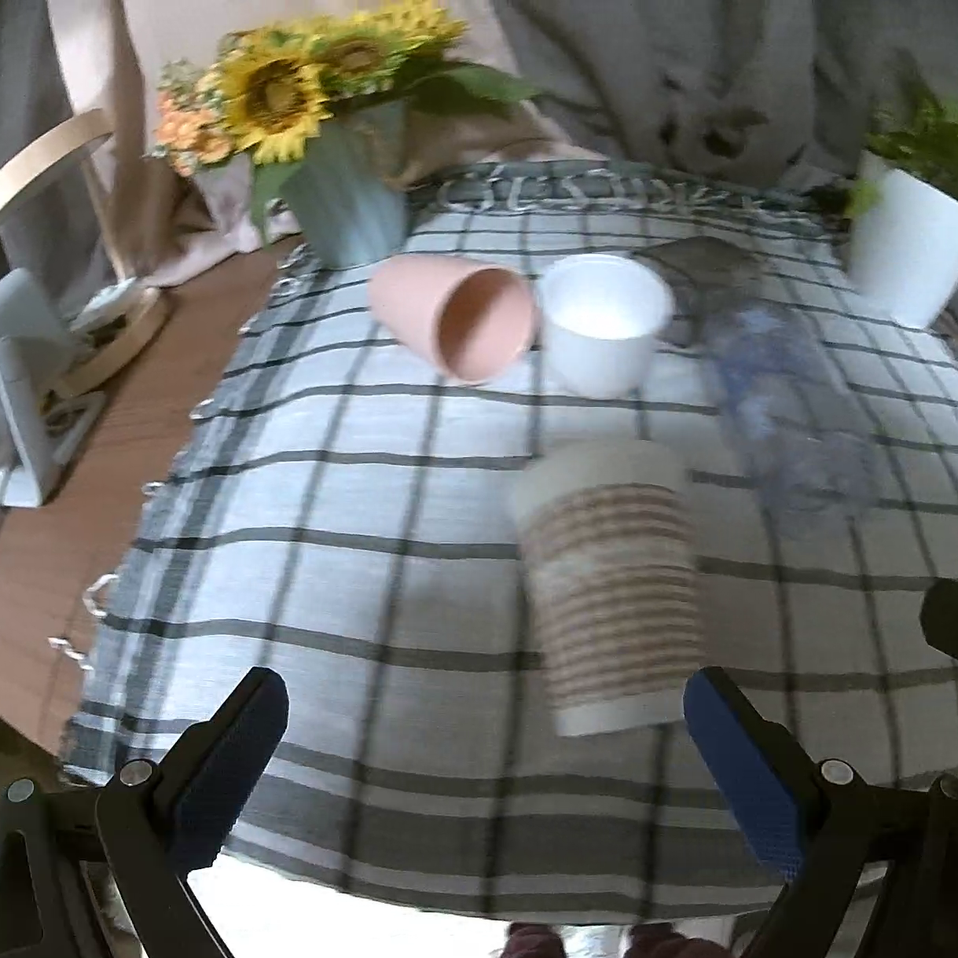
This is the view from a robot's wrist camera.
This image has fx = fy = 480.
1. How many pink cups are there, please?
One pink cup
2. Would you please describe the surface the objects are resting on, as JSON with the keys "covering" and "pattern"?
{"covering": "cloth", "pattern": "checked"}
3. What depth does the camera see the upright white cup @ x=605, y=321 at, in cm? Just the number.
22.5
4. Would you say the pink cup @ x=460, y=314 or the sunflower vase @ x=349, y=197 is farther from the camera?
sunflower vase
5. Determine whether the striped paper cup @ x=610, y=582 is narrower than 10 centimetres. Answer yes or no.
yes
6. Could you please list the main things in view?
Cups, clear bottle, flowers in a vase, potted plant, checked cloth, curtains, gripper
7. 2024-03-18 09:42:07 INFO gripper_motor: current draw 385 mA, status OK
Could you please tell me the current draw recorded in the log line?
The recorded current draw is 385 mA.
